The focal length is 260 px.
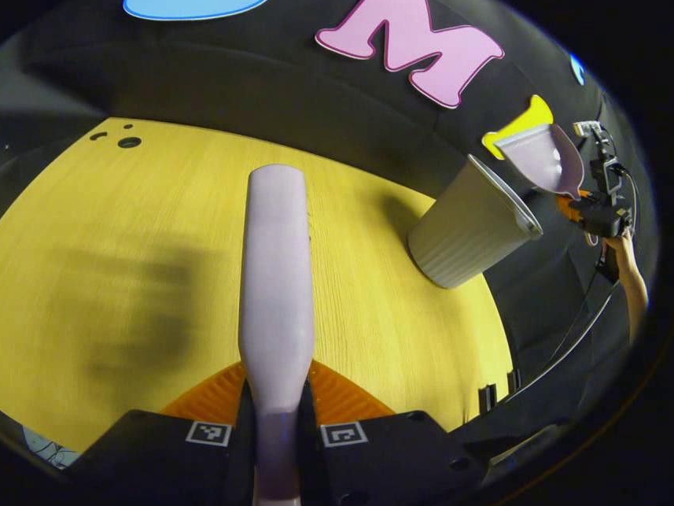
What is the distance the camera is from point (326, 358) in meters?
0.260

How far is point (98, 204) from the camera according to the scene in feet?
0.680

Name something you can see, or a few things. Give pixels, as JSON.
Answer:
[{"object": "desktop", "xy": [106, 274]}, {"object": "broom", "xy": [276, 274]}]

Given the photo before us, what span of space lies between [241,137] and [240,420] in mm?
566

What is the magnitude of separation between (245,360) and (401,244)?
16.98 inches

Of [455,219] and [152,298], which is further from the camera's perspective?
[455,219]

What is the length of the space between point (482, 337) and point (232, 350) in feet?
1.611

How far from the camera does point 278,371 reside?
0.300ft

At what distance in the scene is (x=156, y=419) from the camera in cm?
5.3

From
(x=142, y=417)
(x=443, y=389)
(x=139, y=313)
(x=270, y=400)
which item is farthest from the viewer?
(x=443, y=389)

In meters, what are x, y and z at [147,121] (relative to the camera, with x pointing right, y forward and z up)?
(-0.395, 0.364, 0.339)

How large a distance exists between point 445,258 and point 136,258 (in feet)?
1.524

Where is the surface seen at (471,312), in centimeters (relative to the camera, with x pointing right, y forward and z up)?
(29.7, 47.5, -14.2)

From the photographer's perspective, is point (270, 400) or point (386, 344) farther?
point (386, 344)

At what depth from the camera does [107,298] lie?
6.40 inches

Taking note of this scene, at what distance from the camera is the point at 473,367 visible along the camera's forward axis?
15.04 inches

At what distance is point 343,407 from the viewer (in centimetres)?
9.1

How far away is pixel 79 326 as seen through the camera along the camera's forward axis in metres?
0.131
